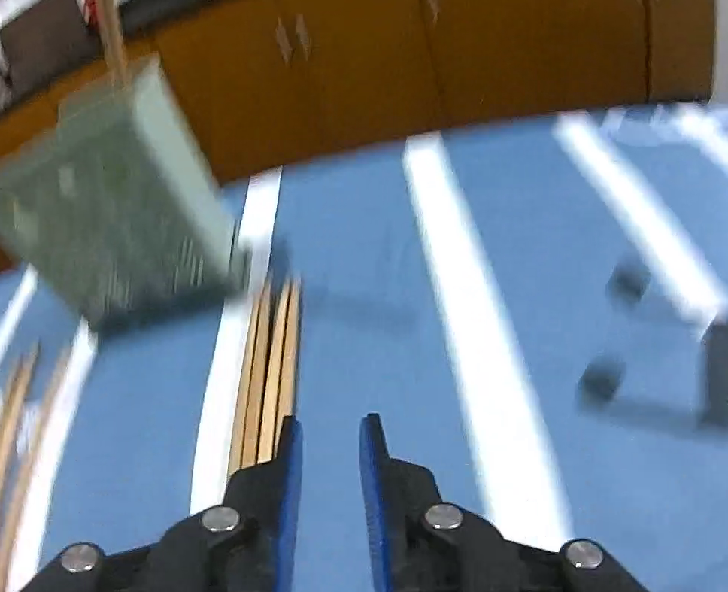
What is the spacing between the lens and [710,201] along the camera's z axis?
0.257 metres

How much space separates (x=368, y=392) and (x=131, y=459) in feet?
0.448

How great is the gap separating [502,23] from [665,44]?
26.42 inches

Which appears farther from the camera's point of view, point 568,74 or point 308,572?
point 568,74

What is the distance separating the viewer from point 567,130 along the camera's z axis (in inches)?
13.76

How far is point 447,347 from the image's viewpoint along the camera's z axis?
22.8 centimetres

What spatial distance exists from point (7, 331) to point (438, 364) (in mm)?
390

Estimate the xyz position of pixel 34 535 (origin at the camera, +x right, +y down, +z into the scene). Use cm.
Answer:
(-19.0, 13.8, 19.2)

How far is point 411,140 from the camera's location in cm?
146.0

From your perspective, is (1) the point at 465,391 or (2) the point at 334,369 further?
(2) the point at 334,369

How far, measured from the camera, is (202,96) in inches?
49.01

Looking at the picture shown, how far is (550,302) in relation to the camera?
0.233 meters

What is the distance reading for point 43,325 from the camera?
330mm

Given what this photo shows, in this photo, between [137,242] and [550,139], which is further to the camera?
[550,139]

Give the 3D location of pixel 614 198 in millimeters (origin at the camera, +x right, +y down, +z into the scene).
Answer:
(172, -67, 279)

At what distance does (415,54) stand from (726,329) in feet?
4.235

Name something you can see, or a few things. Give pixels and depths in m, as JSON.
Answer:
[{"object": "pale green utensil holder", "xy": [115, 217], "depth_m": 0.228}]

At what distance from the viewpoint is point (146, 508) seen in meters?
0.197
